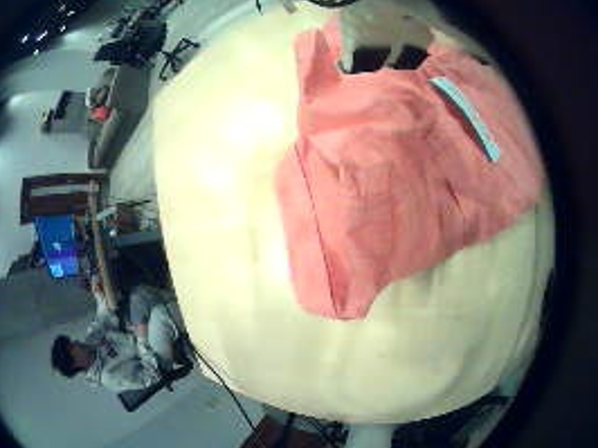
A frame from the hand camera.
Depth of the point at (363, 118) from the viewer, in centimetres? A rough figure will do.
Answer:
About 11 centimetres from the camera.
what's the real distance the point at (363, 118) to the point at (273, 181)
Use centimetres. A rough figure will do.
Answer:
12 centimetres
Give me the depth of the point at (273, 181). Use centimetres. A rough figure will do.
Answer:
The point at (273, 181) sits about 20 centimetres away.
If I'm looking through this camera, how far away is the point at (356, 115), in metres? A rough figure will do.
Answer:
Estimated at 0.11 metres.
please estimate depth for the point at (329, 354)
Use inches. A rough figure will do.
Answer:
7 inches from the camera.
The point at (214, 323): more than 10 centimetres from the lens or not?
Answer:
yes
